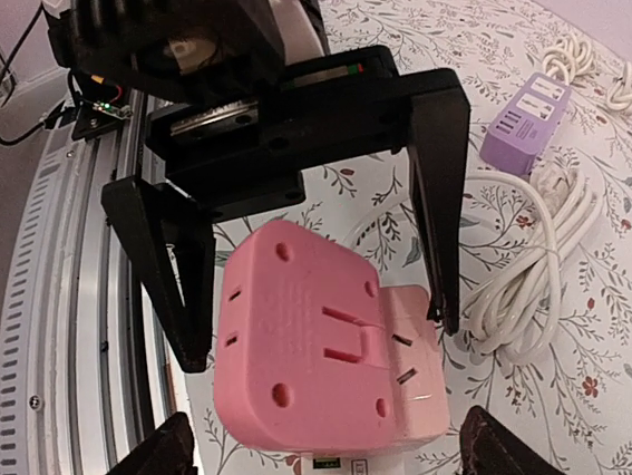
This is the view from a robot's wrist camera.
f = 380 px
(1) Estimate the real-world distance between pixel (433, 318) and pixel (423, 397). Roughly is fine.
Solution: 30 millimetres
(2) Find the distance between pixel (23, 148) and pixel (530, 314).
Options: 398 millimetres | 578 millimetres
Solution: 578 millimetres
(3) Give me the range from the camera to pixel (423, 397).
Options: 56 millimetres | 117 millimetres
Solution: 117 millimetres
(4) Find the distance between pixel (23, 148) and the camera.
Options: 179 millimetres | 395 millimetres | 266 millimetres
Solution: 395 millimetres
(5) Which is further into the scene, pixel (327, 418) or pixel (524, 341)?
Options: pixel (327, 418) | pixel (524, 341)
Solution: pixel (524, 341)
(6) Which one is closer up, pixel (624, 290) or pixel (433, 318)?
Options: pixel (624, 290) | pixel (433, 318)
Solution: pixel (433, 318)
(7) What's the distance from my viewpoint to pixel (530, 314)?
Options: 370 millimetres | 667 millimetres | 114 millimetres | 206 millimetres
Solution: 206 millimetres
